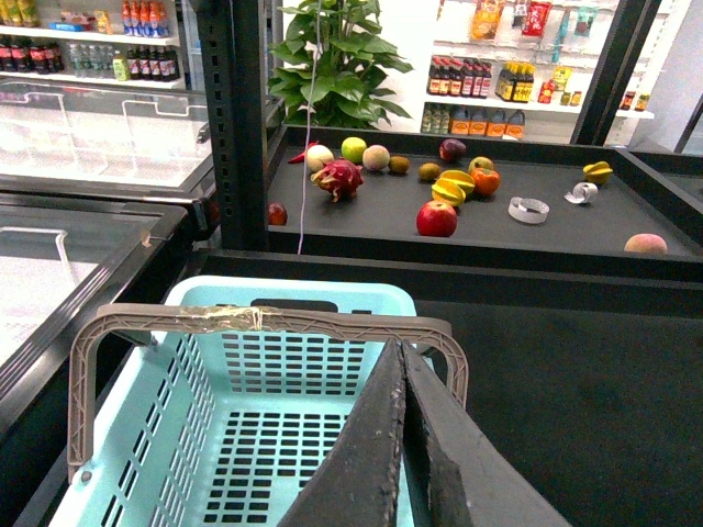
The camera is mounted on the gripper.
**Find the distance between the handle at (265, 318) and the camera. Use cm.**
31.5

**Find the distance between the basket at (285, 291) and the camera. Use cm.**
54.0

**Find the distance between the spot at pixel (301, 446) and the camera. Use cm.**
57.9

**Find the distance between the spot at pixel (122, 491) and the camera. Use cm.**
36.7

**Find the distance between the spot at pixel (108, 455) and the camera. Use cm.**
35.2

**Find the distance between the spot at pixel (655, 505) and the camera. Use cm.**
56.2

